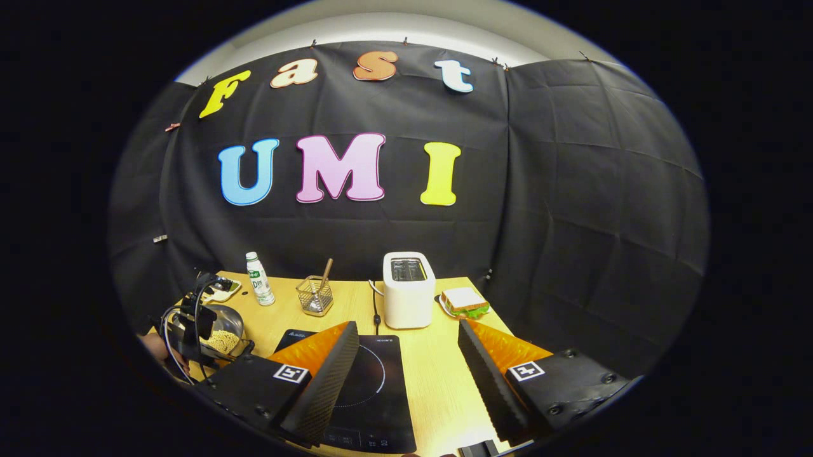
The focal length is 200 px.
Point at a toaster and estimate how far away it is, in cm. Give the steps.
Pixel: (408, 289)
Opposite edges: (383, 291), (434, 289)
Size in pixels = √((434 - 383)² + (291 - 289)²) = 51 px
Actual size ≈ 12.0 cm
Distance from the camera = focal length × actual size / size in pixels = 200 × 12.0 / 51 = 47.1 cm
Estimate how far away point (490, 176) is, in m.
0.909
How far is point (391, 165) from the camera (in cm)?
81.2
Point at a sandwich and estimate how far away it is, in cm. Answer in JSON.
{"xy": [465, 301], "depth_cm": 53.4}
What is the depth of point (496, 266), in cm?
102.1
